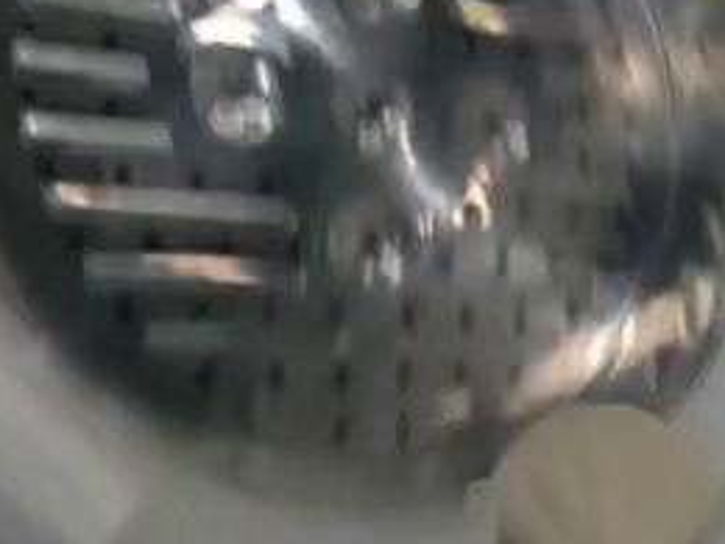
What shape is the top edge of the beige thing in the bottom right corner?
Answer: Its top edge is rounded, like a dome.
Depth estimate for the perforated tray at (330, 138), please. Measure in millimetres. Format: JSON
Answer: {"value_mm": 374}
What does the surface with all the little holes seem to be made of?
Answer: It seems to be made of shiny metal.
What's the distance to the surface at (659, 20) from the camera position (millimetres)? Format: JSON
Answer: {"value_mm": 386}
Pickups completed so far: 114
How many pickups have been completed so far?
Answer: 114 pickups
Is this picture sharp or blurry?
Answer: The picture is quite blurry, with little fine detail.
